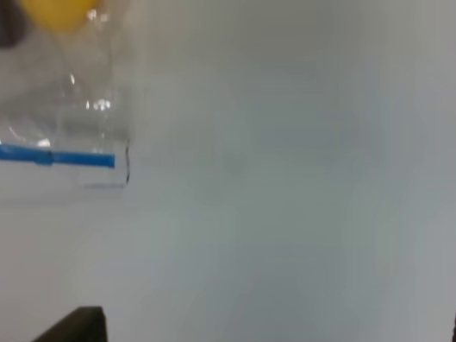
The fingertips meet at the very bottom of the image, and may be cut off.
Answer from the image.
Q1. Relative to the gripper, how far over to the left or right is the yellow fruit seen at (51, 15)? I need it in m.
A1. 0.161 metres to the left

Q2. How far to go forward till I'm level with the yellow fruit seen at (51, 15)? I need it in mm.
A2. around 356 millimetres

